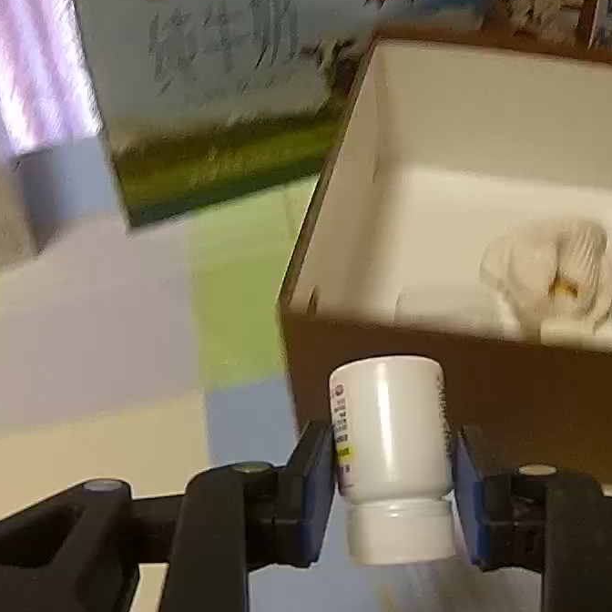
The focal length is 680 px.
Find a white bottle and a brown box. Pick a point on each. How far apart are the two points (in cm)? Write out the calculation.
White bottle: pixel (389, 412), depth ~ 14.5 cm
Brown box: pixel (464, 137), depth ~ 47.4 cm
Gap across the image ~ 13.7 cm
Depth gap = 47.4 - 14.5 = 32.9 cm
Total distance = sqrt(gap across the image**2 + depth gap**2) = sqrt(13.7**2 + 32.9**2) = 35.6 cm
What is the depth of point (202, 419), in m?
0.35
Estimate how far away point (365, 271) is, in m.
0.43
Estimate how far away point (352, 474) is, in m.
0.14
